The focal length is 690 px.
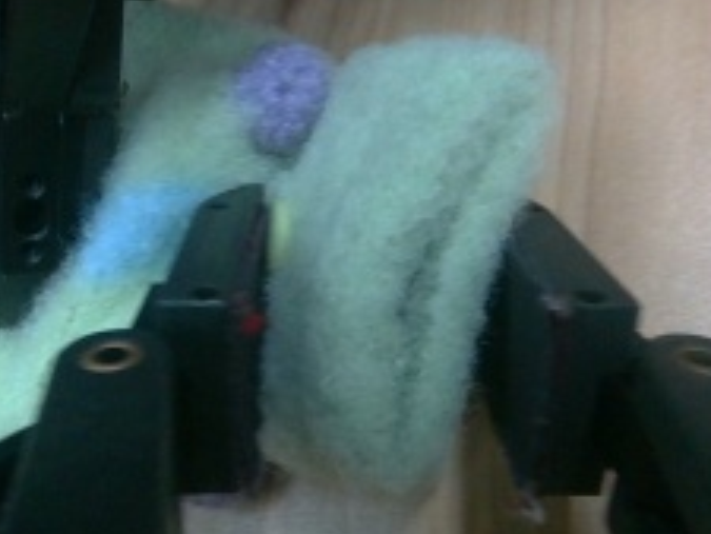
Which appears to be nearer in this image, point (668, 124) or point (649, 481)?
point (649, 481)

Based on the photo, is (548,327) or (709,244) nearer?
(548,327)

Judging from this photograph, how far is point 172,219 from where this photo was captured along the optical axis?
0.095 metres

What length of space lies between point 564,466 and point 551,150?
60 millimetres

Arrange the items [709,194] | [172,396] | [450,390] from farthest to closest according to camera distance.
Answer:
[709,194]
[450,390]
[172,396]

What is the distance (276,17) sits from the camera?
0.491 ft

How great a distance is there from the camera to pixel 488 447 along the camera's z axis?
104mm

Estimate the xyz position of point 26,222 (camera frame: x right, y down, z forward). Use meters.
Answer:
(-0.044, -0.006, 0.089)

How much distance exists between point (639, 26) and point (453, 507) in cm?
8.6

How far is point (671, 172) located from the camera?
110 millimetres

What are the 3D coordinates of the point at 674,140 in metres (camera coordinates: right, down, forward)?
(0.051, -0.020, 0.112)

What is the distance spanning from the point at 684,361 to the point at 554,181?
0.051 metres

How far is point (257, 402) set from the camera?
0.077 meters

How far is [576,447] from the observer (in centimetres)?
7.5

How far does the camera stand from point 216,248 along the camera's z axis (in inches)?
3.15

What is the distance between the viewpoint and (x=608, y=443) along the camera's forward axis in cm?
7.2

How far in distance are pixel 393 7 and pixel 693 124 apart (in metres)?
0.062

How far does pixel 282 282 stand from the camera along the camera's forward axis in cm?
9.0

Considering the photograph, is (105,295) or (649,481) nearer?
(649,481)

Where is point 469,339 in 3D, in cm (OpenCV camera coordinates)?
(1.3, 0.9, 8.5)

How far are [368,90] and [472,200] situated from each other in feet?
0.074

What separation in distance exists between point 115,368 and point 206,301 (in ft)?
0.036

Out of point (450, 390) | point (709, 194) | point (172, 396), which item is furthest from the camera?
point (709, 194)
